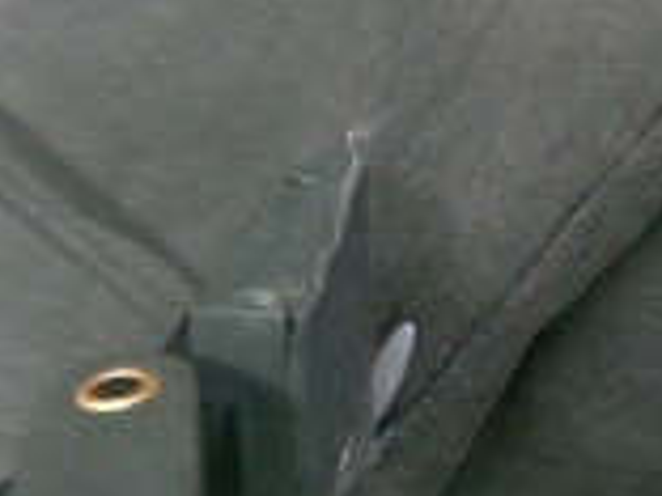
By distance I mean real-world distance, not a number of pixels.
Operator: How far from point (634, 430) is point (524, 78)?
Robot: 5.7 centimetres
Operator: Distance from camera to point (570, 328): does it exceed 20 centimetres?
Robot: No
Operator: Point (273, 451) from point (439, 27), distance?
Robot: 9.4 centimetres
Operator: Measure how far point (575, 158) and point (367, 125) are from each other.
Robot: 3.5 centimetres
